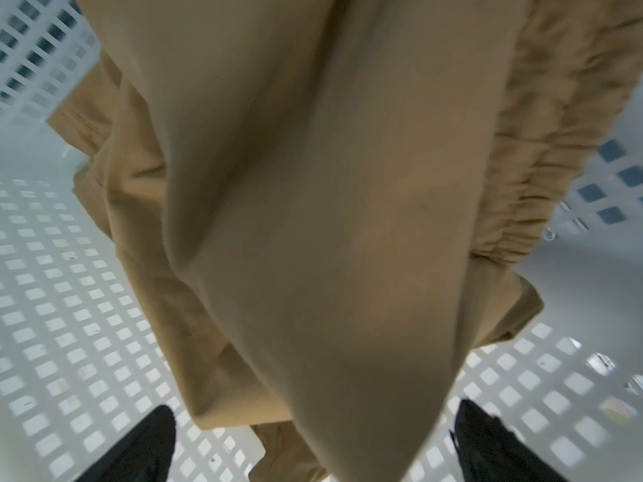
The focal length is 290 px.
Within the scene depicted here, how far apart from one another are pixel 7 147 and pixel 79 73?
7.4 cm

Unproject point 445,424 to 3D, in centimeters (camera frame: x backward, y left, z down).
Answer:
(-18.9, -8.1, 11.3)

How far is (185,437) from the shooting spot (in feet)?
0.663

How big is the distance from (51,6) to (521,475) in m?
0.298

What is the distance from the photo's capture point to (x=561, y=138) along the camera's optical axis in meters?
0.080

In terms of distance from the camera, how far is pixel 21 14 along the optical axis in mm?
165

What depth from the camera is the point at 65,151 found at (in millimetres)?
220

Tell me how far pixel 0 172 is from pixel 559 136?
325 mm

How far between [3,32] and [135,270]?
0.514ft

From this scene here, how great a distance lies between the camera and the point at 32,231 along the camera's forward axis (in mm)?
198

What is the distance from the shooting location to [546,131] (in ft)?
0.262

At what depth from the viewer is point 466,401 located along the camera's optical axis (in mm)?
93

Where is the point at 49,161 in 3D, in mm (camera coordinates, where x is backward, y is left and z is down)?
(-221, 218, -59)

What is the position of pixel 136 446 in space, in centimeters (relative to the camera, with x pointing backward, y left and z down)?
(-7.1, 4.9, 5.1)

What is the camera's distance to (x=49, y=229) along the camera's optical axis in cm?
20.8

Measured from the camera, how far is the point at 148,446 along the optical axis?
0.245ft

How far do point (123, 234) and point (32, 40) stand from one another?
0.433ft
